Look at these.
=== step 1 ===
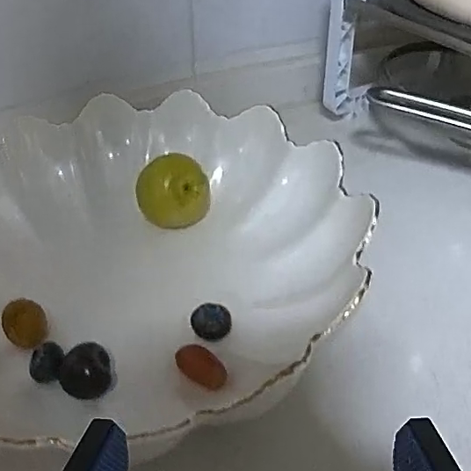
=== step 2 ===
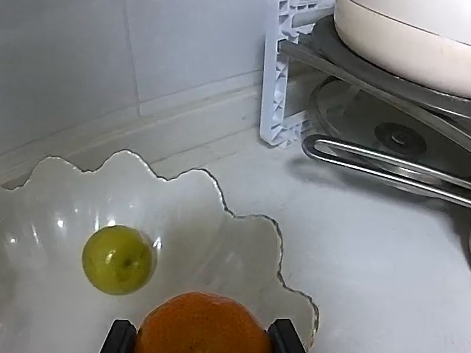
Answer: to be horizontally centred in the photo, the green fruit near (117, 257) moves right.
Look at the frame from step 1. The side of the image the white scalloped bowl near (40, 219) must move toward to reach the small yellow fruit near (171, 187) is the right.
